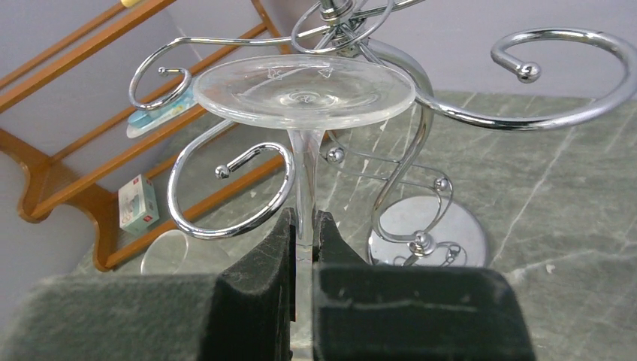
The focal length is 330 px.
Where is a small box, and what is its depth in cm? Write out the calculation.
Location: (136, 195)
Opposite edges: (118, 206), (155, 204)
Apparent size = sqrt((155 - 118)^2 + (206 - 204)^2) = 37 px
Real size: about 7.0 cm
Depth = focal length * real size / apparent size = 330 * 7.0 / 37 = 62.4 cm
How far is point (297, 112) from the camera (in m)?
0.101
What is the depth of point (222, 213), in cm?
57.6
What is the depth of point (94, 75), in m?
0.631
